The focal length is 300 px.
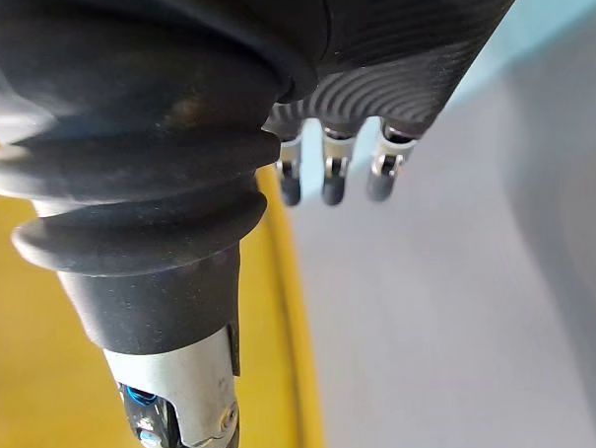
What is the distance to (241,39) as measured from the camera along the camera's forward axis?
50 millimetres

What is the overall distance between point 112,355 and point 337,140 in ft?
0.429

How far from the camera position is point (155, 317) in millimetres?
67

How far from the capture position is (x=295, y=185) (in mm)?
188

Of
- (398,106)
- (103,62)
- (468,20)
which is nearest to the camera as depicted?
(103,62)

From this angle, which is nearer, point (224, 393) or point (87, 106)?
point (87, 106)

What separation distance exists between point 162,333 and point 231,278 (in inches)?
0.79

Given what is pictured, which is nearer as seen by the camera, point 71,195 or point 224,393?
point 71,195

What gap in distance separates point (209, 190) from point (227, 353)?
0.050 m

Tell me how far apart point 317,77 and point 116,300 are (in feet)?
0.217

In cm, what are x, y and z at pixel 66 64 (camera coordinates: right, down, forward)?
(-3.2, -2.2, 4.1)

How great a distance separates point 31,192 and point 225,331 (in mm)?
52

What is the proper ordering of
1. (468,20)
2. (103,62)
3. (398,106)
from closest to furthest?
1. (103,62)
2. (468,20)
3. (398,106)

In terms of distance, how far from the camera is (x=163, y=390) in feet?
0.248

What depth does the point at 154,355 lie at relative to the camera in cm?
7.1

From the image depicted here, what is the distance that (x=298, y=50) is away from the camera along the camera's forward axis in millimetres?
59

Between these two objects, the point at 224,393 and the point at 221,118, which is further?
the point at 224,393

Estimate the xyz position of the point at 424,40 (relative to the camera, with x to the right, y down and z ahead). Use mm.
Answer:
(29, -43, 71)

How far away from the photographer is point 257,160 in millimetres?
64

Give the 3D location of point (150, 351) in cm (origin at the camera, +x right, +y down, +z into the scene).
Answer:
(-3.6, 3.1, 7.0)

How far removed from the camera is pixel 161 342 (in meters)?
0.070

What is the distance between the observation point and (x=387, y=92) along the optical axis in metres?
0.087
